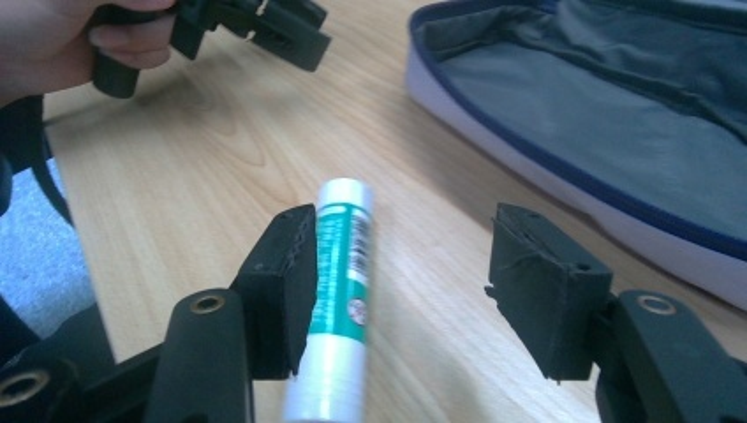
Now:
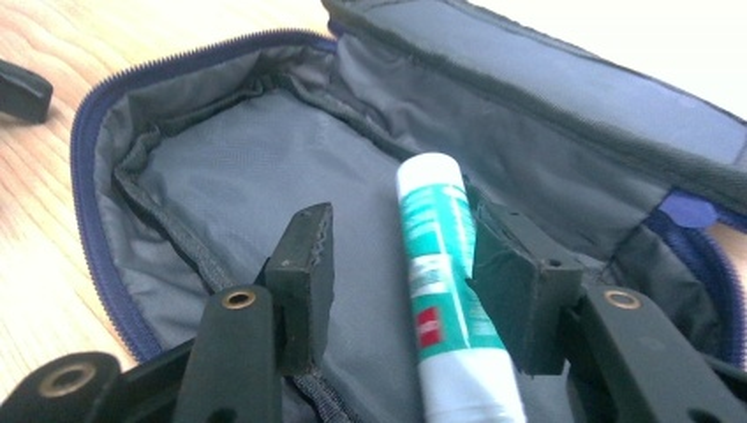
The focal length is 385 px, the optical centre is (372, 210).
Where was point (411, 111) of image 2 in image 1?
[626, 50]
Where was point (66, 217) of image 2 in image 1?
[358, 116]
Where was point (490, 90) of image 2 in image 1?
[713, 21]
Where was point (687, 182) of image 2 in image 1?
out of view
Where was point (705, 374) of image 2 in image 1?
on the gripper
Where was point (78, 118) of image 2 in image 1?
[410, 32]
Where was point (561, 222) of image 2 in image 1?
out of view
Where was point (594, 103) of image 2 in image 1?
out of view
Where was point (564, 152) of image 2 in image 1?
out of view
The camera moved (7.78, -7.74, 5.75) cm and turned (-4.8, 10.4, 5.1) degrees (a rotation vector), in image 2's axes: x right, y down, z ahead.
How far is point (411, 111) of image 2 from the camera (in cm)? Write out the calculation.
In image 1: (626, 50)
Lens distortion: small
Without the rotation = (626, 50) rotated by (4.8, -10.4, -5.1) degrees = (528, 10)
Shift in x = 528 - 411 = 117 px
Pixels from centre = 528 - 372 = 156 px
Depth = (focal length * move right - pixels from centre * move ahead) / shift = (385 * 7.78 - 156 * 5.75) / 117 = (2995.3 - 897) / 117 = 2098.3 / 117 = 17.9 cm
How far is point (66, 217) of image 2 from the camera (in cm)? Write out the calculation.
In image 1: (358, 116)
Lens distortion: small
Without the rotation = (358, 116) rotated by (4.8, -10.4, -5.1) degrees = (275, 83)
Shift in x = 275 - 66 = 209 px
Pixels from centre = 275 - 372 = -97 px
Depth = (focal length * move right - pixels from centre * move ahead) / shift = (385 * 7.78 - (-97) * 5.75) / 209 = (2995.3 - (-557.75)) / 209 = 3553.05 / 209 = 17.0 cm
